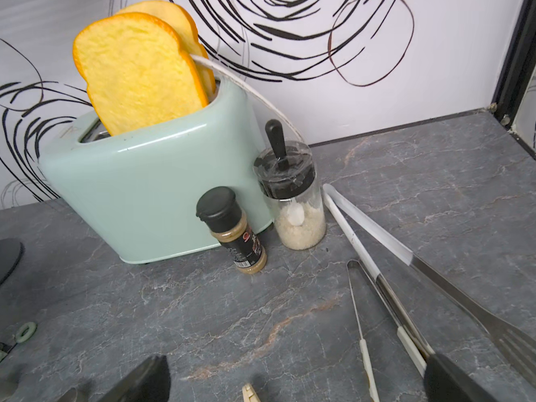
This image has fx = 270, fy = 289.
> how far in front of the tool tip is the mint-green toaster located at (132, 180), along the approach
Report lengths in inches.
7.6 inches in the pointing direction.
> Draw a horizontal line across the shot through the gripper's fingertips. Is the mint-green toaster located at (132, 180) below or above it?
The mint-green toaster located at (132, 180) appears above the gripper's fingertips in the shot.
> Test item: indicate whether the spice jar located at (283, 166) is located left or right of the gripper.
For the spice jar located at (283, 166), it's left.
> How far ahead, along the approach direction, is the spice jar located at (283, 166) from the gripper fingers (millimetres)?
196 millimetres along the approach axis.
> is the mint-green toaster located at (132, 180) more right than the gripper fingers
Nope.
